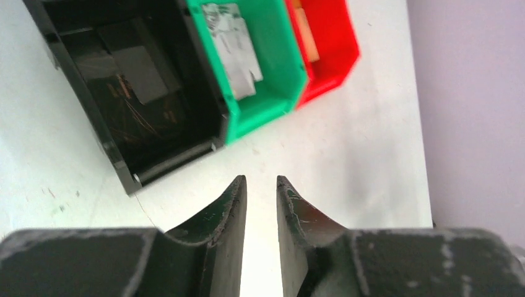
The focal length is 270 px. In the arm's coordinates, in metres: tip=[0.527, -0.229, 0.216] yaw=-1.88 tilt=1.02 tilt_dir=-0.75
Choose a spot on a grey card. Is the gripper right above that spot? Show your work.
Grey card: at (140, 70)
Spot straight below the gripper: (174, 166)
Gap right in the image: about -0.030 m
Gap up in the image: about 0.104 m
Image right, in the arm's axes = (cos(yaw), sin(yaw)) = (cos(-1.88), sin(-1.88)) = (-0.304, -0.953)
Image up, in the arm's axes = (-sin(yaw), cos(yaw)) = (0.953, -0.304)
Move = gap right * image right + gap up * image up = -0.030 * (-0.304, -0.953) + 0.104 * (0.953, -0.304) = (0.108, -0.003) m
Goal = tip + move = (0.527, -0.229) + (0.108, -0.003) = (0.635, -0.232) m
Distance to move = sqrt(0.108^2 + (-0.003)^2) = 0.108 m
Lined up (within 0.02 m)? 0.108 >= 0.02, so no
